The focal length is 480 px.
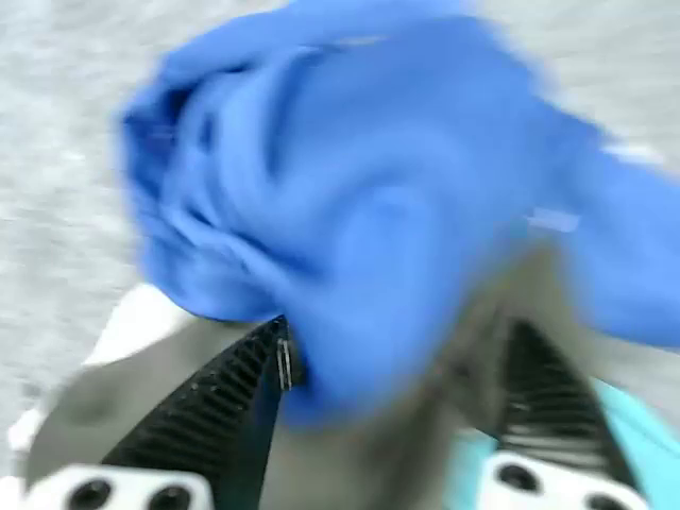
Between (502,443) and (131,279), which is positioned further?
(131,279)

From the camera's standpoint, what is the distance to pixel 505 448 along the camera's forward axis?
8.1cm

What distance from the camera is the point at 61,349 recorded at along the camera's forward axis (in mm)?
214

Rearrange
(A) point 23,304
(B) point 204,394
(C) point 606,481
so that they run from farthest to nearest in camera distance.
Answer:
(A) point 23,304, (B) point 204,394, (C) point 606,481

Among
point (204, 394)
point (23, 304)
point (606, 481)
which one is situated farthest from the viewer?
point (23, 304)

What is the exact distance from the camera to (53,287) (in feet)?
0.70

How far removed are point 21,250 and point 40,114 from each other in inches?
2.34

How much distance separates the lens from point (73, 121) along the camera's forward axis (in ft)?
0.69

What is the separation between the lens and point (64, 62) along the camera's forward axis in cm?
21.0

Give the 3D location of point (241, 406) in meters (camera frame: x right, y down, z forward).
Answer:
(-0.017, 0.031, 0.097)

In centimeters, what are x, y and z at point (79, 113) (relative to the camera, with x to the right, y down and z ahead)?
(-10.8, -5.9, 21.1)

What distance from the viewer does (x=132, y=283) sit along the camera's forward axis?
0.22 meters

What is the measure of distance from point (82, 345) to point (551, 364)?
7.56 inches

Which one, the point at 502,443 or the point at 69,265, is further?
the point at 69,265

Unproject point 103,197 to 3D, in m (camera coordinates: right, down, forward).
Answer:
(-0.099, -0.023, 0.214)

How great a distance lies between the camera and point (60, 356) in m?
0.21

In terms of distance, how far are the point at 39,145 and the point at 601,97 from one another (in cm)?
26.8

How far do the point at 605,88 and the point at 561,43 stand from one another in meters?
0.03

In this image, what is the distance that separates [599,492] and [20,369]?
0.23 metres

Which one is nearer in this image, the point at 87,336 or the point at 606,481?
the point at 606,481

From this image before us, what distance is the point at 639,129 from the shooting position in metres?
0.25

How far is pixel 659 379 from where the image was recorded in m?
0.26

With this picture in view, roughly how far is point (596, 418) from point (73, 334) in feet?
0.67
